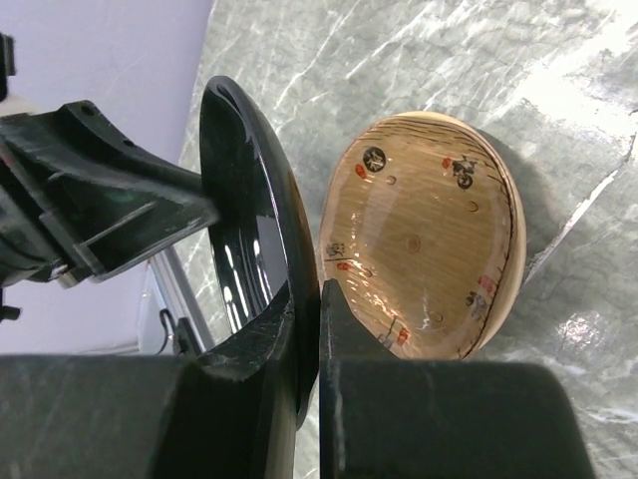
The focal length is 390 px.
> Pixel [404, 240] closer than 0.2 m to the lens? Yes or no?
No
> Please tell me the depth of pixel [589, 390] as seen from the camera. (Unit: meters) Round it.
0.17 m
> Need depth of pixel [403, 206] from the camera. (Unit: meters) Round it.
0.25 m
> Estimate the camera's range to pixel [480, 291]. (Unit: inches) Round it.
8 in
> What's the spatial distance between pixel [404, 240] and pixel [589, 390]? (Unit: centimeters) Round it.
12 cm
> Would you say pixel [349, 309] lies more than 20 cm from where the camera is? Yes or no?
No
